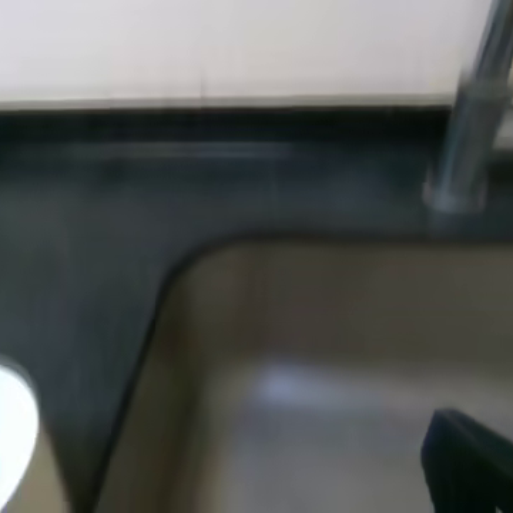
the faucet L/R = Right
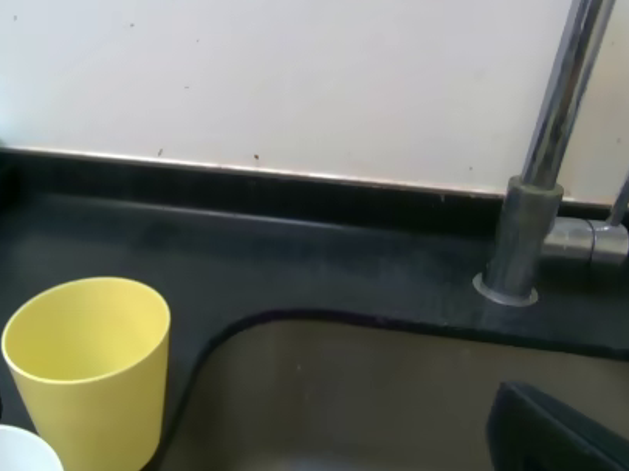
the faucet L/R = Right
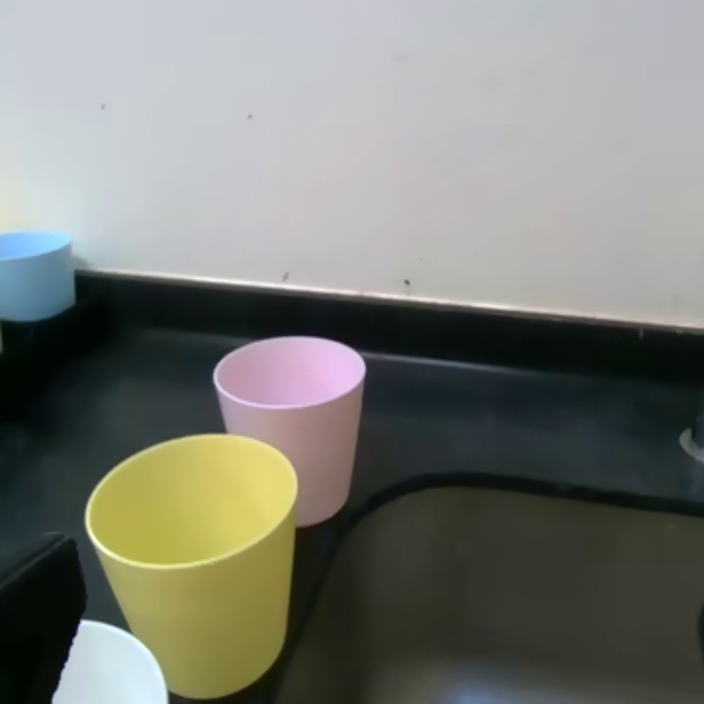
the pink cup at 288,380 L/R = Left
